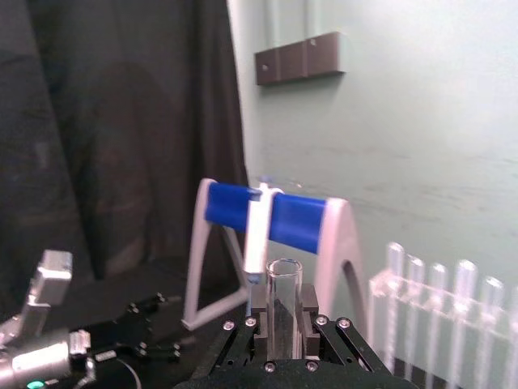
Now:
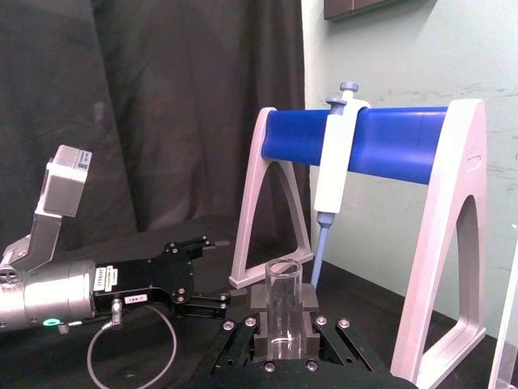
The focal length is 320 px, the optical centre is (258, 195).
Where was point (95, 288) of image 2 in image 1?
[71, 351]
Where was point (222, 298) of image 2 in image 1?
[176, 346]
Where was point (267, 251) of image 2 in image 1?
[216, 291]
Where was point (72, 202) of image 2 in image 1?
[58, 294]
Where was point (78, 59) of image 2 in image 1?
[34, 131]
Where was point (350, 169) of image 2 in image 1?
[270, 238]
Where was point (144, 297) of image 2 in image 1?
[112, 353]
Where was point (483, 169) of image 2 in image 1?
[354, 242]
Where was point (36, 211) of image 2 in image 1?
[28, 302]
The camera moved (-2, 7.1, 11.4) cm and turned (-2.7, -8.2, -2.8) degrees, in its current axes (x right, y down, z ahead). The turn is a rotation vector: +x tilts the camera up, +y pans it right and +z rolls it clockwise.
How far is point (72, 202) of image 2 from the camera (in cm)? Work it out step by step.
In image 1: (58, 294)
Lens distortion: small
Corrected for the turn = (58, 294) rotated by (2.7, 8.2, 2.8) degrees = (115, 263)
Parallax in y = 263 - 202 = 61 px
Pixels from centre = 263 - 195 = 68 px
Depth = (focal length · move down - pixels from centre · move ahead) / parallax = (320 · 7.1 - 68 · 11.4) / 61 = (2272 - 775.2) / 61 = 1496.8 / 61 = 24.5 cm
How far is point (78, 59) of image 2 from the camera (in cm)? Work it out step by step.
In image 1: (34, 131)
Lens distortion: small
Corrected for the turn = (34, 131) rotated by (2.7, 8.2, 2.8) degrees = (98, 112)
Parallax in y = 112 - 59 = 53 px
Pixels from centre = 112 - 195 = -83 px
Depth = (focal length · move down - pixels from centre · move ahead) / parallax = (320 · 7.1 - (-83) · 11.4) / 53 = (2272 - (-946.2)) / 53 = 3218.2 / 53 = 60.7 cm
